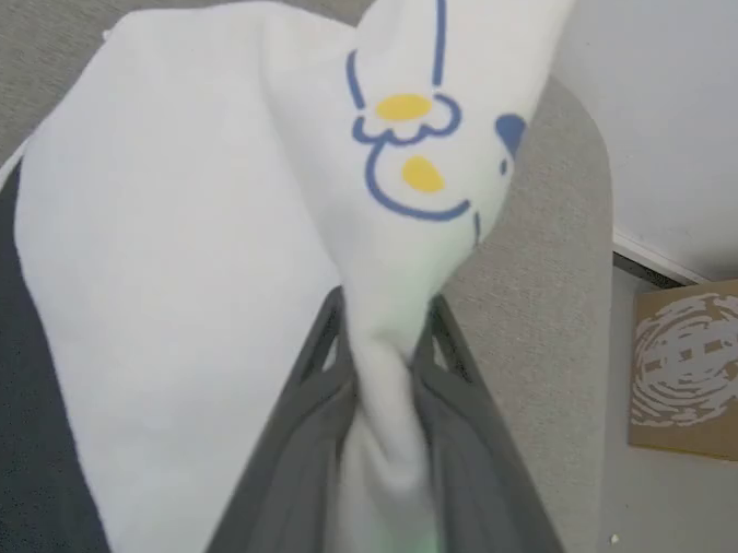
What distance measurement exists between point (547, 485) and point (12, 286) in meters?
0.267

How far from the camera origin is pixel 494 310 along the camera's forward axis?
11.74 inches

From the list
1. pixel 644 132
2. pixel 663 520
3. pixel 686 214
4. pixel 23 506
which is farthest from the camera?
pixel 663 520

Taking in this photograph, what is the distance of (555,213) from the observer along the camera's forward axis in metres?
0.343

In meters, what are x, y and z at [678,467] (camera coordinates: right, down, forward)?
(0.462, 0.286, 0.814)

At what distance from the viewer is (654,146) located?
0.566 m

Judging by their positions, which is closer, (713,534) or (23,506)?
(23,506)

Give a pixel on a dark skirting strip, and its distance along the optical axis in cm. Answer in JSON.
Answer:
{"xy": [657, 267], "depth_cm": 81.3}

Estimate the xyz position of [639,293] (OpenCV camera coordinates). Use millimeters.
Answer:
(429, 27, 852)

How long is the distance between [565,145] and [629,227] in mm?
440

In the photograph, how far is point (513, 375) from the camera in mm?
298

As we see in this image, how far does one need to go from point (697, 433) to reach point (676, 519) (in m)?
0.165

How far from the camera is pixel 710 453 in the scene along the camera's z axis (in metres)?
0.699

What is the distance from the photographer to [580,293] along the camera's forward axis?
34.2cm

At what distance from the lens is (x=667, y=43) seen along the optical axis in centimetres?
42.9

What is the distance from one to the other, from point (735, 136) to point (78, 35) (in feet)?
1.889

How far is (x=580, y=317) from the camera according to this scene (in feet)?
1.110
